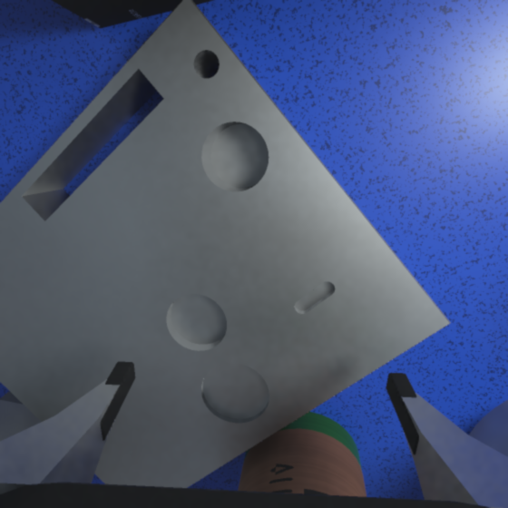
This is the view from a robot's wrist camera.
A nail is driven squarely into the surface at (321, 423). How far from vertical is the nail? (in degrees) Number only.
90

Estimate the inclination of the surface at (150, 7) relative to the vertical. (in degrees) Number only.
0

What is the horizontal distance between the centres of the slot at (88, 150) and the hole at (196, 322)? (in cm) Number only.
8.9

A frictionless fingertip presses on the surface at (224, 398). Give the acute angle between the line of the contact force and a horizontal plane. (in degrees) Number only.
90

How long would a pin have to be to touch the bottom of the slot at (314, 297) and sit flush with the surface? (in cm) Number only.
0.3

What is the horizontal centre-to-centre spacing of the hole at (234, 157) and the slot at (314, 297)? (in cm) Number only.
6.9

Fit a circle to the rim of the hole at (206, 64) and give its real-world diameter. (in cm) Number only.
1.0

